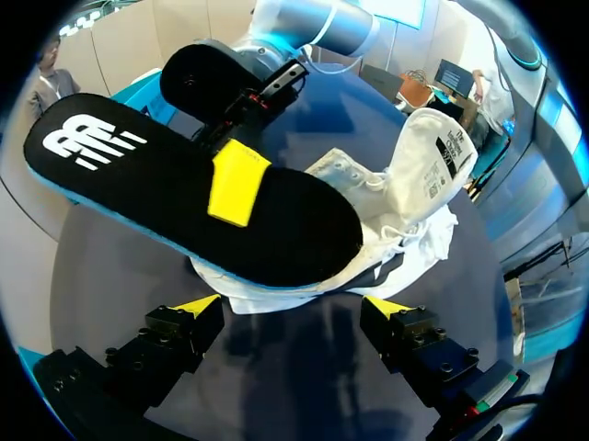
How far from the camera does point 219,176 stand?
8.7 centimetres

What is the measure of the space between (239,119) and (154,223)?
0.316ft

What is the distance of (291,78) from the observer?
4.27 inches

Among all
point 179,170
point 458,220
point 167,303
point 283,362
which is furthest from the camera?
point 458,220

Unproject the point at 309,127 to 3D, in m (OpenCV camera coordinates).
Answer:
(0.033, -0.194, 0.351)

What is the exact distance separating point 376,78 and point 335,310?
1.533 m

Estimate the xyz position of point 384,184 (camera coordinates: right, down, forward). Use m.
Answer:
(0.071, -0.032, 0.138)

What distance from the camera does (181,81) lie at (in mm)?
103

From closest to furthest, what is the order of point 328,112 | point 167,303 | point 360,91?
point 167,303
point 328,112
point 360,91

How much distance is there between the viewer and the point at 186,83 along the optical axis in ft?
0.348

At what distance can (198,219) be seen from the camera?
0.080m

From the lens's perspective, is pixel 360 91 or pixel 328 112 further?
pixel 360 91

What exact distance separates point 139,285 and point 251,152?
0.239 m

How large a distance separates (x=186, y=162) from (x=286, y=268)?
0.252ft

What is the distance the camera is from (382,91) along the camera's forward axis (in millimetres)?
1060

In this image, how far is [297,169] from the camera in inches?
11.32

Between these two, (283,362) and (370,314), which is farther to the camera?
(283,362)

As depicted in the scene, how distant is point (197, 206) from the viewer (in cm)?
8.1

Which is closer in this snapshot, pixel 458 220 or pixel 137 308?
pixel 137 308

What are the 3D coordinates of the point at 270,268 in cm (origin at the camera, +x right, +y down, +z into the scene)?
(-1.2, 2.3, 9.9)

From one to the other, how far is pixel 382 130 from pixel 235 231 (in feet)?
1.354

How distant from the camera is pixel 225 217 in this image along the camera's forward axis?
0.087 metres

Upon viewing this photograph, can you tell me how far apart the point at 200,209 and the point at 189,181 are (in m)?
0.014
